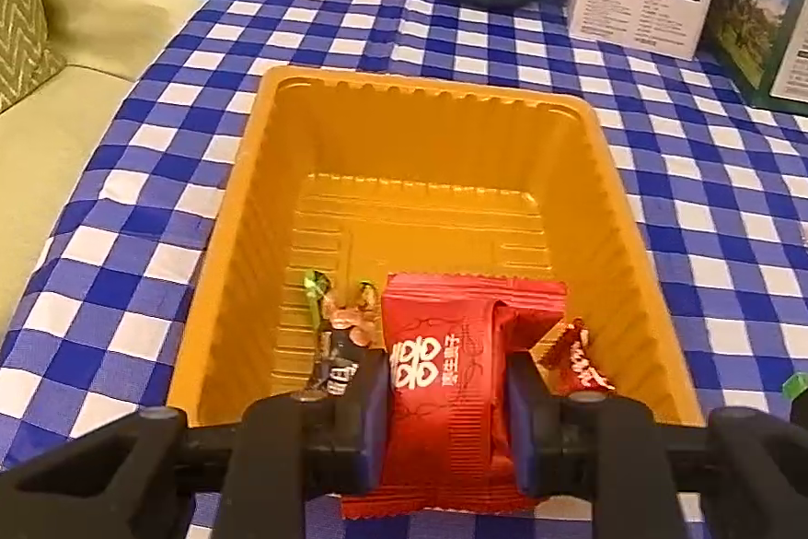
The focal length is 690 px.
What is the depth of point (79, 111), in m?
1.006
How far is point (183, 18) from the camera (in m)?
1.035
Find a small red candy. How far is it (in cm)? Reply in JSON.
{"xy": [581, 358], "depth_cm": 32.8}
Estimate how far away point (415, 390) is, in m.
0.138
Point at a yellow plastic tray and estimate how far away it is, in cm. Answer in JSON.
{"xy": [249, 206], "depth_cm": 33.3}
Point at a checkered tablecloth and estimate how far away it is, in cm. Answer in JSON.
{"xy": [700, 169], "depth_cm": 51.6}
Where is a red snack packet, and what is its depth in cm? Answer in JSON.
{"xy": [447, 400], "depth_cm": 13.6}
